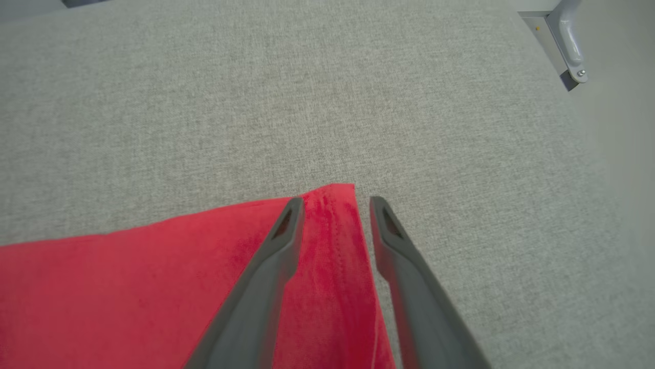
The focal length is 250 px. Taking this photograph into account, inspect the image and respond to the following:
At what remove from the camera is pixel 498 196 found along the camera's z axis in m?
0.142

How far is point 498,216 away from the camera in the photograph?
0.138 metres

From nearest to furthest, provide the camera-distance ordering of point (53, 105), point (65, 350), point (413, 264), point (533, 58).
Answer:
point (413, 264)
point (65, 350)
point (53, 105)
point (533, 58)

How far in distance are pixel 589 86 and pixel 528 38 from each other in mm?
696

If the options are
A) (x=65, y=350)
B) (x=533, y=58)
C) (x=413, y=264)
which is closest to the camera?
(x=413, y=264)

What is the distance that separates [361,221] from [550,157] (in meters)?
0.132

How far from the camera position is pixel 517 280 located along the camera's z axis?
0.129 meters

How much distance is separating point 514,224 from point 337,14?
176 millimetres

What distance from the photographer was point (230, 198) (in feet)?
0.416

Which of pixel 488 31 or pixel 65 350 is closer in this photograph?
pixel 65 350

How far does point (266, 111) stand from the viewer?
0.144 meters

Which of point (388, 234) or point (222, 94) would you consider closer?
point (388, 234)

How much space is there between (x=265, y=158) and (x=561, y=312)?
175 mm

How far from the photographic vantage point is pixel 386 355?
11.0cm

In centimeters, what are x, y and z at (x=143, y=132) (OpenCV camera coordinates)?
(-10.0, -2.8, 13.5)

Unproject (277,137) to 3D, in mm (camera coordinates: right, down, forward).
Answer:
(-28, -25, 140)

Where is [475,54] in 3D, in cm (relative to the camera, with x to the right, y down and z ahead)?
(10.5, -9.2, 17.7)

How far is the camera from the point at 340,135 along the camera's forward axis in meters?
0.143

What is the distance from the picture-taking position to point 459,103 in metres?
0.159

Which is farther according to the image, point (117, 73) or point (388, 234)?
point (117, 73)

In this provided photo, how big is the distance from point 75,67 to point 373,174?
0.193 meters

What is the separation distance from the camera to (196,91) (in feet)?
0.478

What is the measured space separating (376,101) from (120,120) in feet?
0.481
